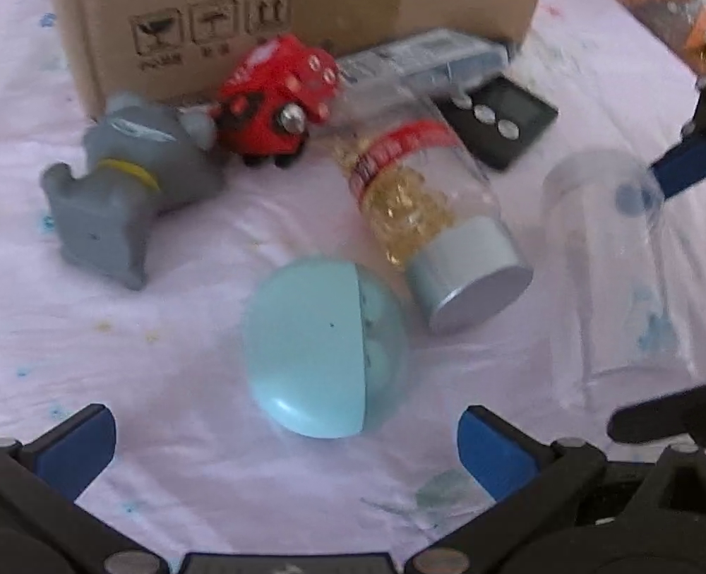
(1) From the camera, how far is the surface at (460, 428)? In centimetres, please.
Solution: 13.9 centimetres.
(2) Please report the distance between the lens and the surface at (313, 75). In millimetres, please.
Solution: 185 millimetres.
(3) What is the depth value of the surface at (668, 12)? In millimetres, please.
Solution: 364 millimetres.
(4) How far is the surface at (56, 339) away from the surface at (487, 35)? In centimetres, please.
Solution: 26.3 centimetres.
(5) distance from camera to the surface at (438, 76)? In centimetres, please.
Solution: 21.0 centimetres.
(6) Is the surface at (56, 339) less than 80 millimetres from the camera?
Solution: No.
